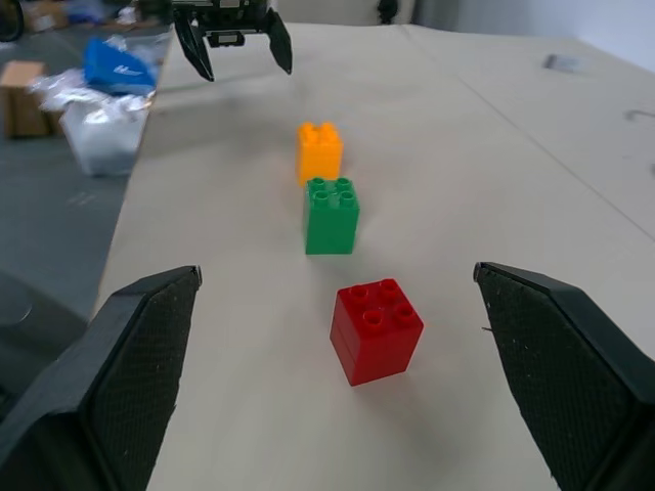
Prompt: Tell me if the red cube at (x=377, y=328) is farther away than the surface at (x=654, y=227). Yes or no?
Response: No

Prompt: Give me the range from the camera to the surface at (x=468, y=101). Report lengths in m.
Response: 0.508 m

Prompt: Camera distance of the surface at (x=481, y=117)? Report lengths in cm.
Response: 47.4 cm

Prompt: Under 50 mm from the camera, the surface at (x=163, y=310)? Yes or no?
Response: No

